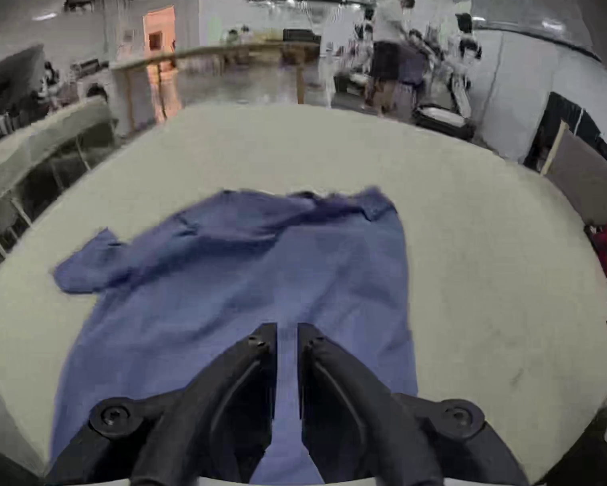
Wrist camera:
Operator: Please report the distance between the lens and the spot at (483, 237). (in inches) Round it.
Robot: Roughly 14 inches.
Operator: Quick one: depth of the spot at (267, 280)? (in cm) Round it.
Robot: Roughly 25 centimetres.
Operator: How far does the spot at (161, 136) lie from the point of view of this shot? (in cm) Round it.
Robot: Roughly 54 centimetres.
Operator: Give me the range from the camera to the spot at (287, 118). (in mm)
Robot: Roughly 648 millimetres.
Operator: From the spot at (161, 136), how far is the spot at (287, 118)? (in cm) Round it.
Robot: Roughly 40 centimetres.
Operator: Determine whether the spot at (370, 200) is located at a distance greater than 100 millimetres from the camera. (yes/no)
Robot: Yes.
